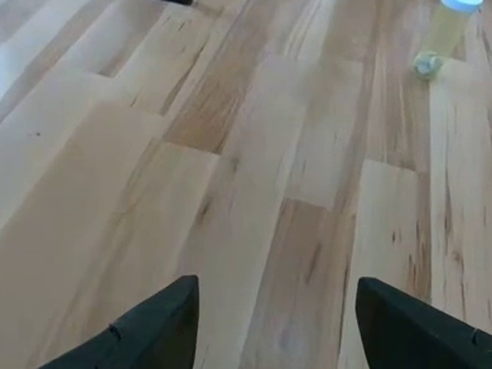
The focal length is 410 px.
- I need the distance between the fingertips and the white-capped yellow bottle. Answer in millimeters. Just the number.
= 266
